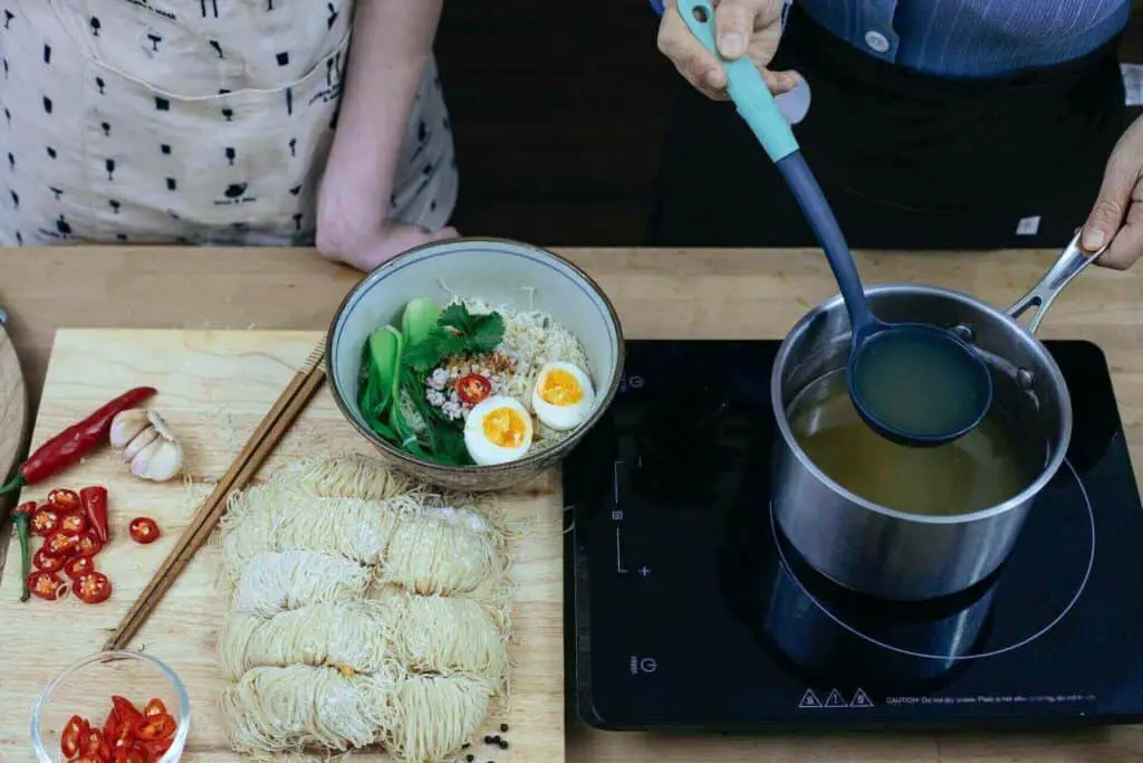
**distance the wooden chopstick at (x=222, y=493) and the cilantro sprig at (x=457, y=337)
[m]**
~0.174 m

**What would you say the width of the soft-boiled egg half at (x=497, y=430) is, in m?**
Around 0.043 m across.

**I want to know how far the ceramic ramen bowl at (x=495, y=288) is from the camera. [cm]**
About 117.8 cm.

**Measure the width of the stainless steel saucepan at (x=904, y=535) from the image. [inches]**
That'd be about 6.7 in.

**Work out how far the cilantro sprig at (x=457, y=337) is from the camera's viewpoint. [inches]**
That's 45.2 in.

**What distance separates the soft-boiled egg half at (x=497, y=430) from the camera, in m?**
I'd say 1.115 m.

